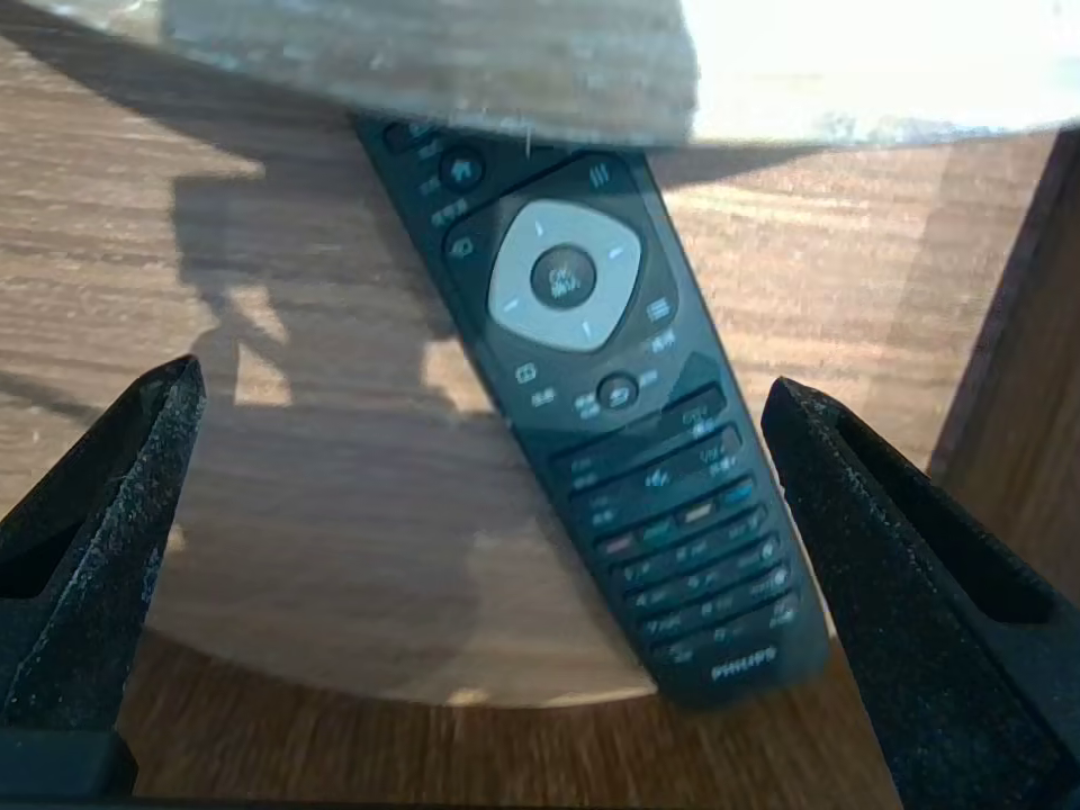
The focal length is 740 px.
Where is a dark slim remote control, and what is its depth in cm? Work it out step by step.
Pixel: (534, 221)
Edge pixels: (514, 433), (715, 332)
Size in the image = √((715 − 514)² + (433 − 332)²) = 225 px
Real size ≈ 4.7 cm
Distance from the camera = focal length × real size ÷ size in the image = 740 × 4.7 ÷ 225 = 15.5 cm
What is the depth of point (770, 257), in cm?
16.9
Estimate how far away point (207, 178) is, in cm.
16.4
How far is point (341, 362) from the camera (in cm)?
17.7
